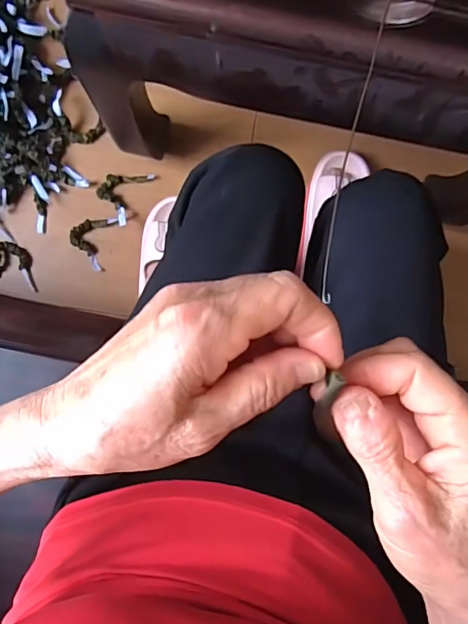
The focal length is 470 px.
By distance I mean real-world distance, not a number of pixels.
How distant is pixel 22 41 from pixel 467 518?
3.110 ft

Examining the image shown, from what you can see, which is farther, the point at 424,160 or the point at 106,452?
the point at 424,160

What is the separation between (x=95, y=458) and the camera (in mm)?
176

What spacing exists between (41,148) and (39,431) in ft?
2.633

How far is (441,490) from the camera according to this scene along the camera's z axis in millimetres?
199

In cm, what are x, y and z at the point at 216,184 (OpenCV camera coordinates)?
(-2.1, -11.4, 47.3)

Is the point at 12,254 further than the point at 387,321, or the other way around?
the point at 12,254

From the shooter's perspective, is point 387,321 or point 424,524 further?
point 387,321

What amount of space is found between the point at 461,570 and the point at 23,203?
2.933 feet

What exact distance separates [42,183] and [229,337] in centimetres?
81.3

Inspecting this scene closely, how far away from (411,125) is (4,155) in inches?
25.37

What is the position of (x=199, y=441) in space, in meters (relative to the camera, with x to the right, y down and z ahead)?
(-0.015, 0.053, 0.181)

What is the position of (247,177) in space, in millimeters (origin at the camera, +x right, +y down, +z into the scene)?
(8, -116, 457)

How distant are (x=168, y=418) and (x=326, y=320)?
73mm

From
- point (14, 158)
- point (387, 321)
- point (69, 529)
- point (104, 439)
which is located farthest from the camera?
point (14, 158)

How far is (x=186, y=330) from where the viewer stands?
0.168 metres

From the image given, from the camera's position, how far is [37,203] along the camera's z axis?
34.45 inches

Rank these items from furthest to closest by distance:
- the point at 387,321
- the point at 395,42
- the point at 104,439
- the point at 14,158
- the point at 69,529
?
the point at 14,158 → the point at 395,42 → the point at 387,321 → the point at 69,529 → the point at 104,439

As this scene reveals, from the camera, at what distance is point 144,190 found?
89.2cm

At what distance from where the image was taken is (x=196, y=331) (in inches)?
6.59

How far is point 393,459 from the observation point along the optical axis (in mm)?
199

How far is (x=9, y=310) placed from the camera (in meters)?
0.642

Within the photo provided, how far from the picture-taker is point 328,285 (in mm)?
439
